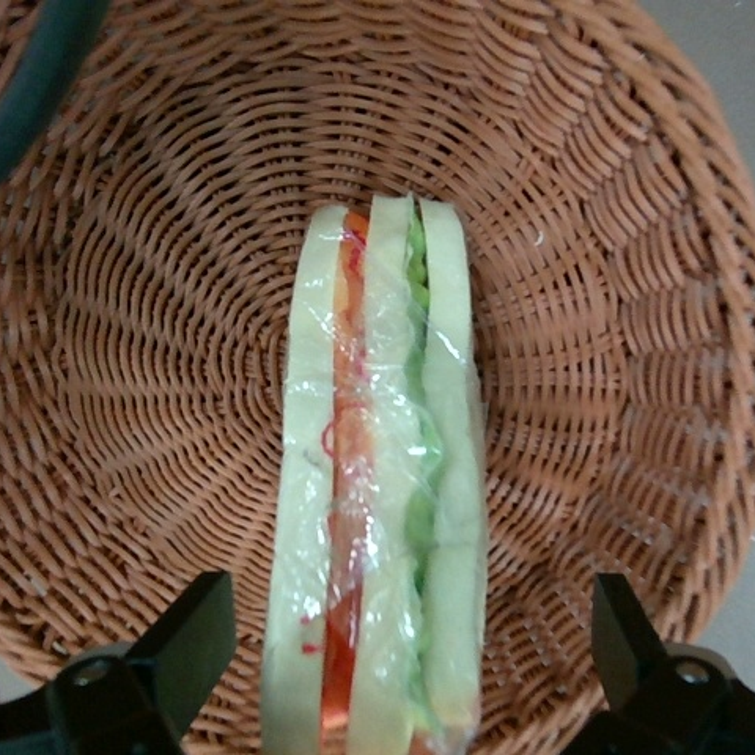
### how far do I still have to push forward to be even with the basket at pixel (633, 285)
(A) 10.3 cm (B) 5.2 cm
(B)

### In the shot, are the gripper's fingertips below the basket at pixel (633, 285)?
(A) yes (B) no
(A)

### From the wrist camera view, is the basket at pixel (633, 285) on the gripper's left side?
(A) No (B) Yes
(A)

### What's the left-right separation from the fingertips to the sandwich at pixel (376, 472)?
left by 0.8 cm

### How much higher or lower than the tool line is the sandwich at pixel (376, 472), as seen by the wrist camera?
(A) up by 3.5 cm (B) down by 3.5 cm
(A)

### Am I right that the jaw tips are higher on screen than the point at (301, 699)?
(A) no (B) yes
(B)

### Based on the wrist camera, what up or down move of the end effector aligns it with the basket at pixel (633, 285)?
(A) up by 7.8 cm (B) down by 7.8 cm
(A)

